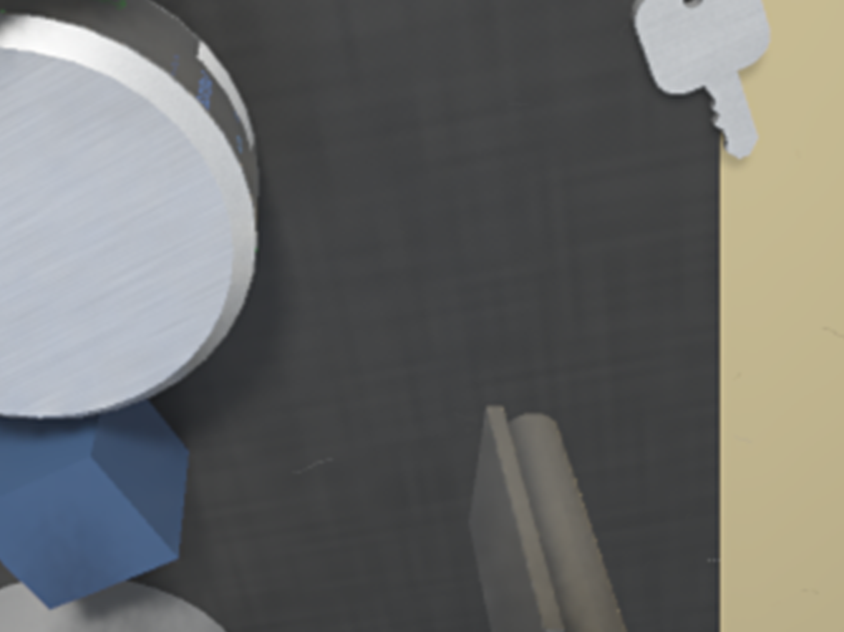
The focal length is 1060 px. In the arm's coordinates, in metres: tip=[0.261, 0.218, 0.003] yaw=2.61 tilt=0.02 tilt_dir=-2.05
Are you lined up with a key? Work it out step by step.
Key: pixel (706, 39)
Spot straight below the gripper: (209, 209)
Offset right in the picture ≈ 0.095 m
Offset up in the picture ≈ 0.021 m
Picture right, in the arm's axes = (cos(yaw), sin(yaw)) = (cos(2.61), sin(2.61)) = (-0.862, 0.507)
Picture up, in the arm's axes = (-sin(yaw), cos(yaw)) = (-0.507, -0.862)
Move = offset right * picture right + offset up * picture up = 0.095 * (-0.862, 0.507) + 0.021 * (-0.507, -0.862) = (-0.093, 0.030) m
Target = tip + move = (0.261, 0.218) + (-0.093, 0.030) = (0.168, 0.248) m
Length of the move = sqrt((-0.093)^2 + 0.030^2) = 0.098 m
Lined up (within 0.02 m)? 0.098 >= 0.02, so no
